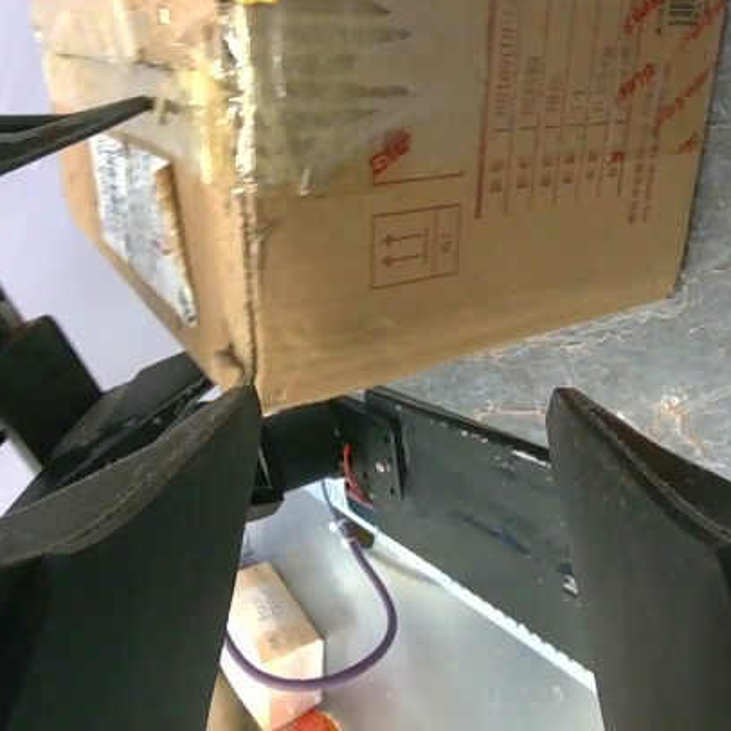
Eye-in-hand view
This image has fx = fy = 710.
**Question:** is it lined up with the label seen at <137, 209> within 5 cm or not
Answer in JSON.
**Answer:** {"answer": false}

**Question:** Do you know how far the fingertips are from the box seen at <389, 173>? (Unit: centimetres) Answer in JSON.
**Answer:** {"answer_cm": 6.4}

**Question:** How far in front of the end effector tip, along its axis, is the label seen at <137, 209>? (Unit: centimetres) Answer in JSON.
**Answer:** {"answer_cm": 11.5}

